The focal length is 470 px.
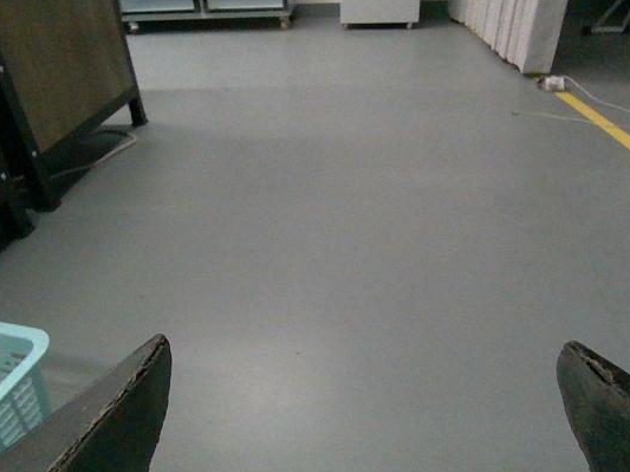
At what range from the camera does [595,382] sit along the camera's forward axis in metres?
0.09

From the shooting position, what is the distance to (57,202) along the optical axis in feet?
3.98

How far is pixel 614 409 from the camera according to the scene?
8.0 cm

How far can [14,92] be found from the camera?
1.05 meters

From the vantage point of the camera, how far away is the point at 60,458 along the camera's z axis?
0.07 metres

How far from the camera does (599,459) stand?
0.08 m

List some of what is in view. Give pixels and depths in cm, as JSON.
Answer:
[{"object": "basket", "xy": [18, 351], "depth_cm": 54.3}]

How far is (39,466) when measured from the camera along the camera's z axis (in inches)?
2.49

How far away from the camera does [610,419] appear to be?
0.08 metres
